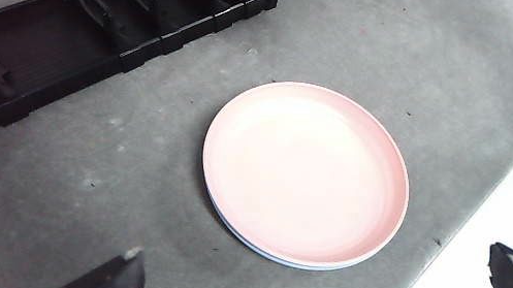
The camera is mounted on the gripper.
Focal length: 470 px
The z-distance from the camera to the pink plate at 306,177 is 469mm.
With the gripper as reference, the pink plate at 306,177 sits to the left.
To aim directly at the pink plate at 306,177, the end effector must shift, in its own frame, down.
